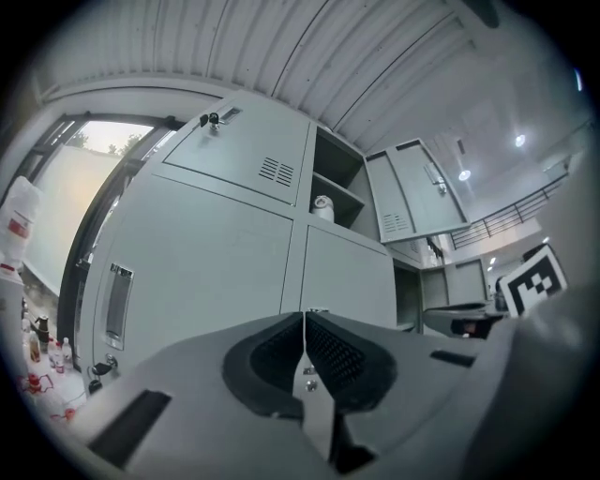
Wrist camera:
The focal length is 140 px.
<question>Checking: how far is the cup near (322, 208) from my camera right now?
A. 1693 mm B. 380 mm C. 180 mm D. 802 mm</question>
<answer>B</answer>
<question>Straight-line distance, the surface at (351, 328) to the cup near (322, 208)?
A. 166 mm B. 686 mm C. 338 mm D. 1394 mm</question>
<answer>C</answer>
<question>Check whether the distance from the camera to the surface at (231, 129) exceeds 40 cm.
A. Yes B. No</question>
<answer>B</answer>
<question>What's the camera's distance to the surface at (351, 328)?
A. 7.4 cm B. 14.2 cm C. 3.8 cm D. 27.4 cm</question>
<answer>A</answer>
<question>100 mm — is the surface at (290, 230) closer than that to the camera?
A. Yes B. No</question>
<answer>B</answer>
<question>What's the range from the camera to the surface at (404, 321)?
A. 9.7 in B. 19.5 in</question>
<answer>B</answer>
